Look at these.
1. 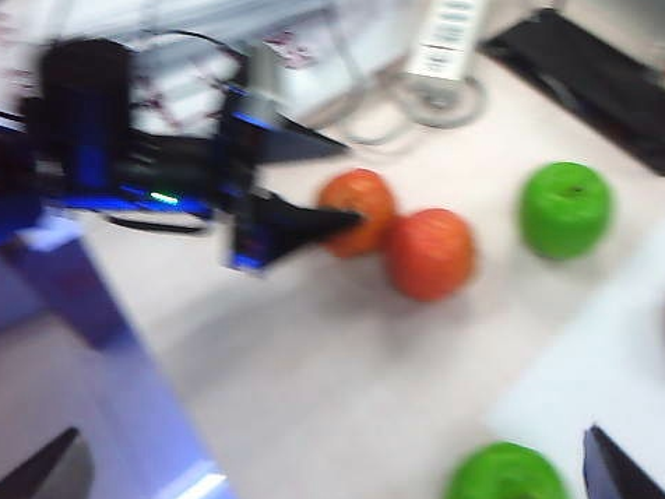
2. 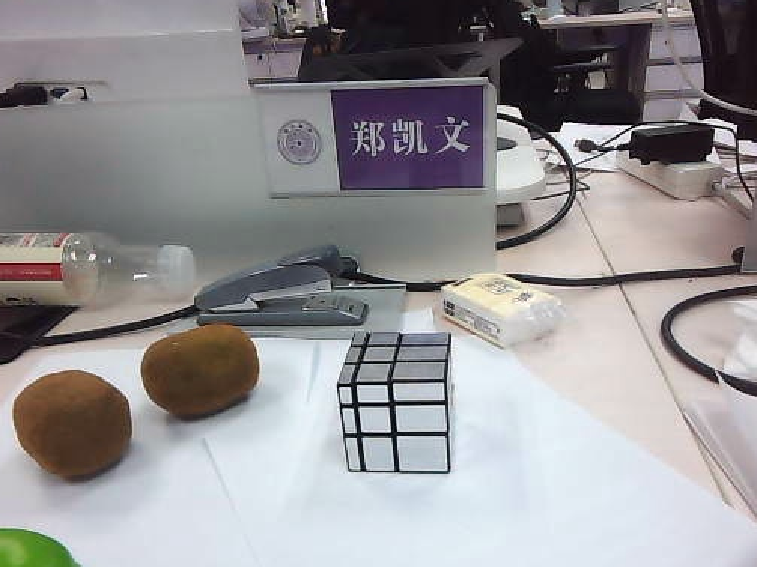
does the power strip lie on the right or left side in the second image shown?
Right.
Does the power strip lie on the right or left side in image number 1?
Right.
